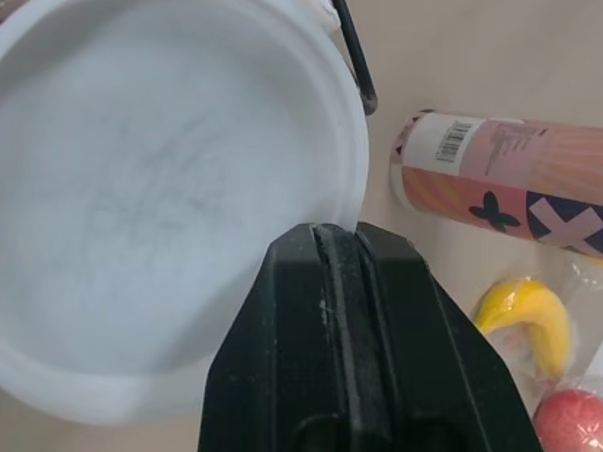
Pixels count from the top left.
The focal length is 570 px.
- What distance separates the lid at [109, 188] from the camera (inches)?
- 3.9 in
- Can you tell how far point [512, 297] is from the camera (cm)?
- 45.1 cm
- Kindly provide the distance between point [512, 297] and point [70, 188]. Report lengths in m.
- 0.414 m
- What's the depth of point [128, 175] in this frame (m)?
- 0.099 m
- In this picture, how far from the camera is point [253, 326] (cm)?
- 7.0 cm
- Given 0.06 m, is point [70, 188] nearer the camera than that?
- no
